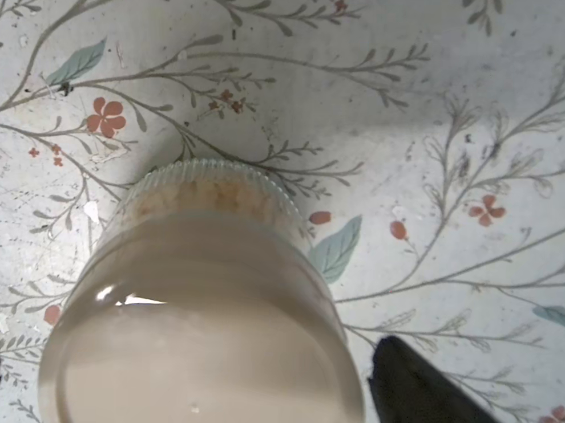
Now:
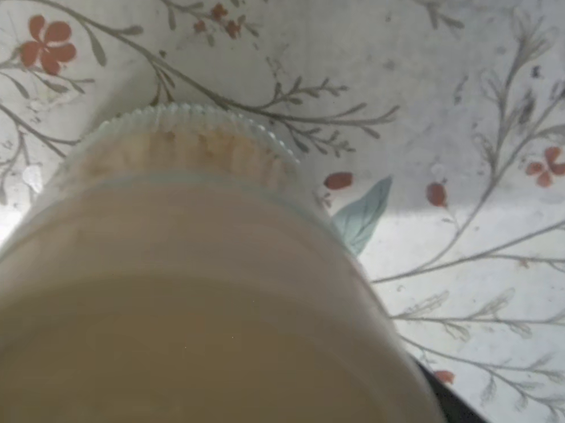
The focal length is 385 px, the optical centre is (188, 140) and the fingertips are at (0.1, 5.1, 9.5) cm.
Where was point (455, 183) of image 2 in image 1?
[412, 221]
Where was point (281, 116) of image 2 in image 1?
[273, 168]
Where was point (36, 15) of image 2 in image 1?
[99, 97]
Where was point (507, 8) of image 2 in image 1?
[440, 93]
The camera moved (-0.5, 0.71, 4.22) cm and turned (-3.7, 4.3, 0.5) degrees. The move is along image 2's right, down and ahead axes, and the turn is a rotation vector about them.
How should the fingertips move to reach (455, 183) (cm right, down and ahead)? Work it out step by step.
Same point in image 1: (412, 221)
Lens distortion: small
Without the rotation = (412, 221) rotated by (3.7, -4.3, -0.5) degrees = (373, 191)
Parallax in x = 373 − 455 = -82 px
Pixels from centre = 373 − 188 = 185 px
Depth = (focal length × move right − pixels from centre × move ahead) ÷ parallax = (385 × (-0.5) − 185 × 4.22) ÷ (-82) = (-192.5 − 780.7) ÷ (-82) = -973.2 ÷ (-82) = 11.9 cm
Right of the camera = (x − centre x) × depth ÷ focal length = (455 − 188) × 11.9 ÷ 385 = 8.3 cm
Down from the camera = (y − centre y) × depth ÷ focal length = (183 − 140) × 11.9 ÷ 385 = 1.3 cm
From the fingertips = (right, down, depth) − fingertips = (8.3, 1.3, 11.9) − (0.1, 5.1, 9.5) = (8.2, -3.8, 2.4) cm
Is that point where the fingertips would close? no
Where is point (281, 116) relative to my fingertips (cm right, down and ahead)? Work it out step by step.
Same point in image 1: (273, 168)
Lens distortion: small
Without the rotation = (273, 168) rotated by (3.7, -4.3, -0.5) degrees = (243, 142)
Parallax in x = 243 − 281 = -38 px
Pixels from centre = 243 − 188 = 55 px
Depth = (focal length × move right − pixels from centre × move ahead) ÷ parallax = (385 × (-0.5) − 55 × 4.22) ÷ (-38) = (-192.5 − 232.1) ÷ (-38) = -424.6 ÷ (-38) = 11.2 cm
Right of the camera = (x − centre x) × depth ÷ focal length = (281 − 188) × 11.2 ÷ 385 = 2.7 cm
Down from the camera = (y − centre y) × depth ÷ focal length = (116 − 140) × 11.2 ÷ 385 = -0.7 cm
From the fingertips = (right, down, depth) − fingertips = (2.7, -0.7, 11.2) − (0.1, 5.1, 9.5) = (2.6, -5.8, 1.7) cm
Is that point where the fingertips would close? no
